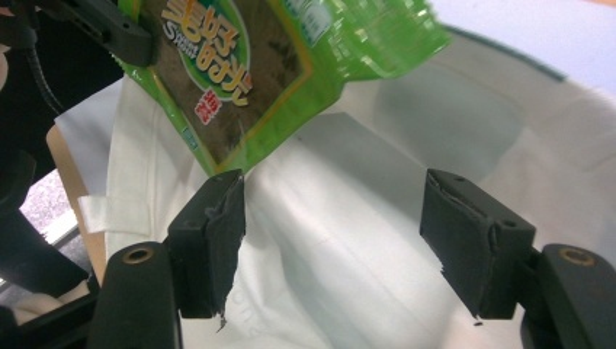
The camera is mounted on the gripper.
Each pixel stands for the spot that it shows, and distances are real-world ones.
Q: Work out how far the point at [119, 144] is from the point at [536, 217]. Reply in plain English.
A: approx 0.262 m
Q: If you measured straight from the point at [250, 92] to the point at [488, 223] with a ruler, what would you get? Reply in plain English.
A: approx 0.099 m
Q: Is the point at [536, 217] nearer to the camera than the point at [250, 92], or the other way round? Reply in plain English.
A: The point at [250, 92], by the look of it.
